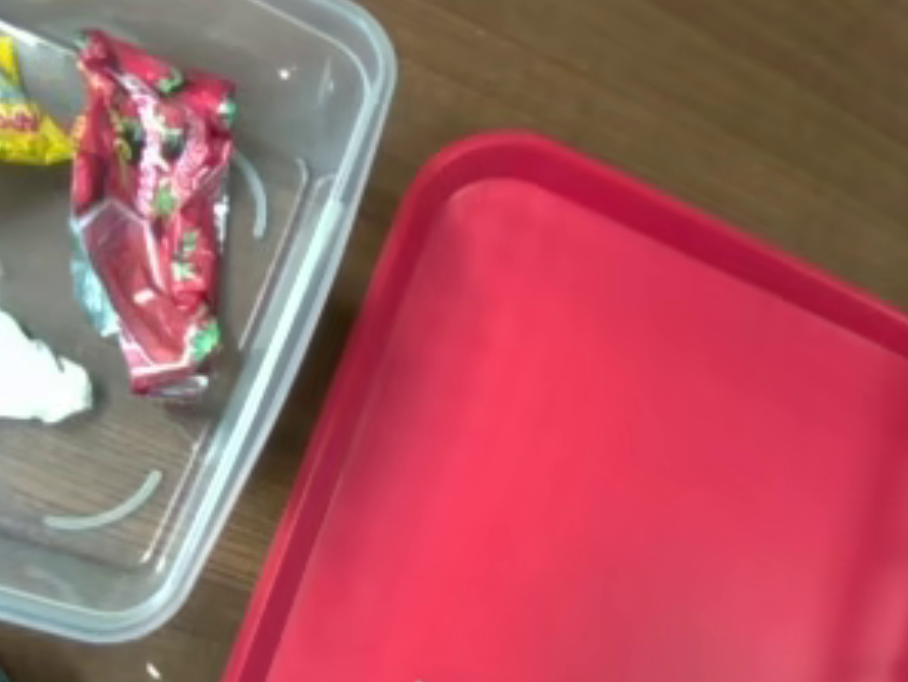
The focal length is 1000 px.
> To keep the red wrapper in the shot while discarding one half, right or left, which half goes?
right
> Drag the red wrapper horizontally toward the nearest side edge of the frame. Which of its sides is at the back, left or right?
right
